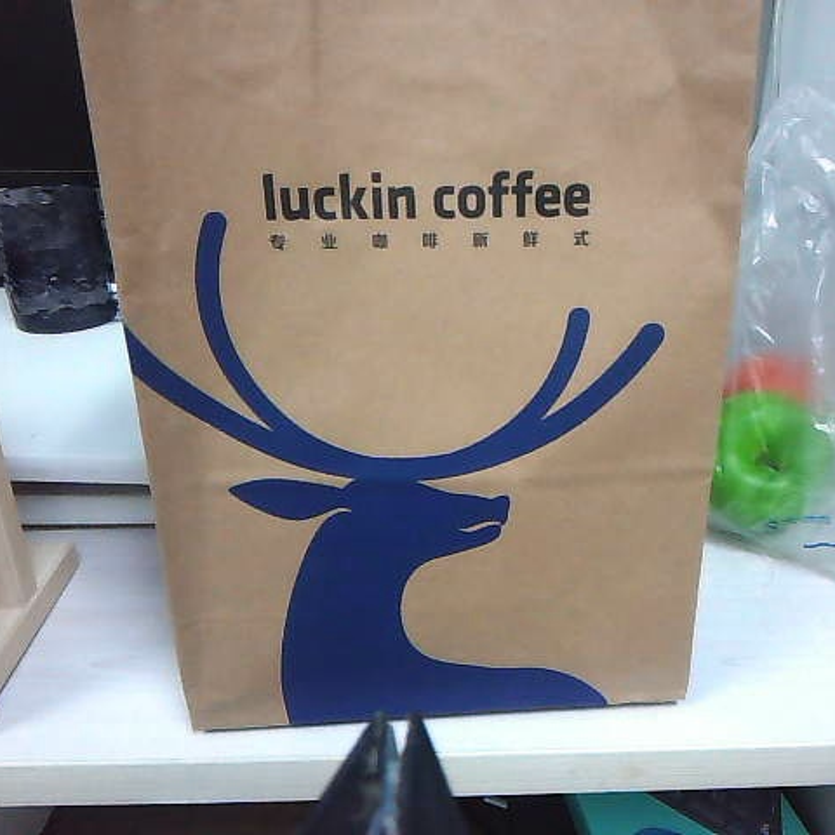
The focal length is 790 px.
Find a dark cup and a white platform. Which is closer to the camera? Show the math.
Dark cup: pixel (47, 227), depth ~ 57.9 cm
White platform: pixel (828, 682), depth ~ 36.7 cm
Compare the depths: 36.7 < 57.9
Answer: white platform
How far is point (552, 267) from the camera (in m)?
0.27
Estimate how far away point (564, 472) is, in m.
0.30
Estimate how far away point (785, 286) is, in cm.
43.3
